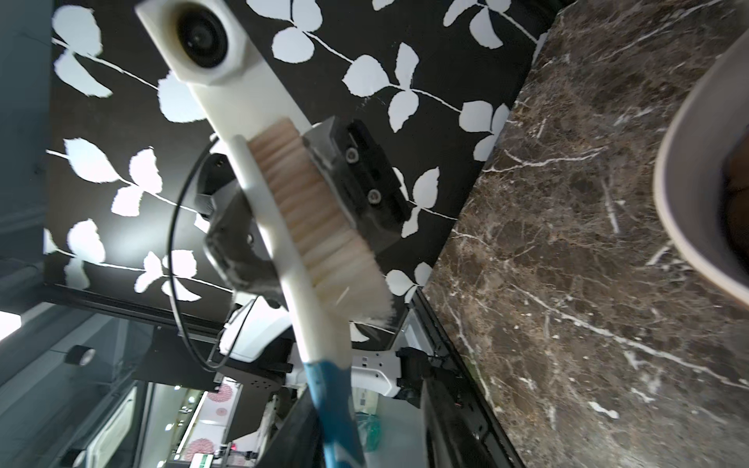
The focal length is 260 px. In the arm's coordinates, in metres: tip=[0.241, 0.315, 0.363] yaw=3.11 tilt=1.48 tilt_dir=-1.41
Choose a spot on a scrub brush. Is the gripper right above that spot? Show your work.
Scrub brush: pixel (308, 226)
Going straight down, the gripper lands: right of the image
Error right in the image ≈ 0.034 m (measured parallel to the ground, though from here the point appears left of the landing spot)
Error up in the image ≈ 0.027 m
Image right, in the arm's axes = (cos(yaw), sin(yaw)) = (cos(3.11), sin(3.11)) = (-1.000, 0.032)
Image up, in the arm's axes = (-sin(yaw), cos(yaw)) = (-0.032, -1.000)
Move = error right × image right + error up × image up = 0.034 × (-1.000, 0.032) + 0.027 × (-0.032, -1.000) = (-0.035, -0.026) m
Target = tip + move = (0.241, 0.315) + (-0.035, -0.026) = (0.206, 0.289) m
Length of the move = √((-0.035)² + (-0.026)²) = 0.044 m
Lined up (within 0.02 m)? 0.044 ≥ 0.02, so no
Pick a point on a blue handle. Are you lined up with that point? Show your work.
Blue handle: pixel (336, 410)
Going straight down, the gripper lands: right of the image
Error right in the image ≈ 0.009 m (measured parallel to the ground, though from here the point appears left of the landing spot)
Error up in the image ≈ -0.013 m
Image right, in the arm's axes = (cos(yaw), sin(yaw)) = (cos(3.11), sin(3.11)) = (-1.000, 0.032)
Image up, in the arm's axes = (-sin(yaw), cos(yaw)) = (-0.032, -1.000)
Move = error right × image right + error up × image up = 0.009 × (-1.000, 0.032) + (-0.013) × (-0.032, -1.000) = (-0.009, 0.013) m
Target = tip + move = (0.241, 0.315) + (-0.009, 0.013) = (0.232, 0.328) m
Length of the move = √((-0.009)² + 0.013²) = 0.016 m
Lined up (within 0.02 m)? 0.016 < 0.02, so yes
